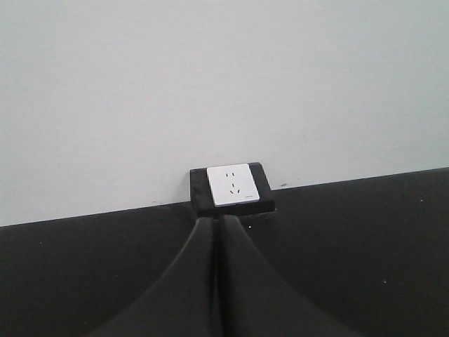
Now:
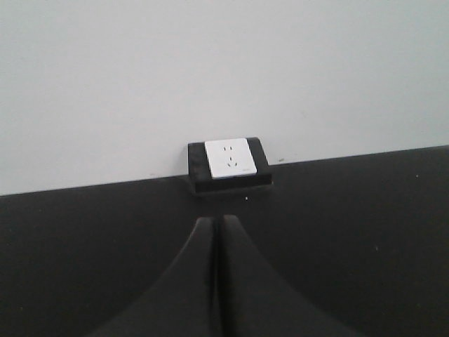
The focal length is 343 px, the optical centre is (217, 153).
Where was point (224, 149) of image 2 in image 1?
[226, 175]
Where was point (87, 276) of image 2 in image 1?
[88, 313]
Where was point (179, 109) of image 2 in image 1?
[180, 136]
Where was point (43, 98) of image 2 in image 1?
[45, 128]
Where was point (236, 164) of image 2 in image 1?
[238, 191]
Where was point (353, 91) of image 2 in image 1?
[354, 115]
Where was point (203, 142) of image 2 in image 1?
[205, 169]
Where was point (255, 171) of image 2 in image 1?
[257, 198]
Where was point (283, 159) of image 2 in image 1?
[285, 184]
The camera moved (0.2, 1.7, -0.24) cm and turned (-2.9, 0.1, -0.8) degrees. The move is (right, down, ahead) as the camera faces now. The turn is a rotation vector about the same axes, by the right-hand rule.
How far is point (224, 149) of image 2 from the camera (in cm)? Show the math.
In image 1: (226, 175)
Lens distortion: small
Without the rotation = (226, 175) rotated by (2.9, -0.1, 0.8) degrees = (225, 158)
Disparity in y = 158 - 149 = 9 px, too small to triangulate
Depth ≈ 66.9 cm
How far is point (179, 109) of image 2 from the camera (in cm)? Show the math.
In image 1: (180, 136)
Lens distortion: small
Without the rotation = (180, 136) rotated by (2.9, -0.1, 0.8) degrees = (180, 118)
Disparity in y = 118 - 109 = 9 px, too small to triangulate
Depth ≈ 65.7 cm
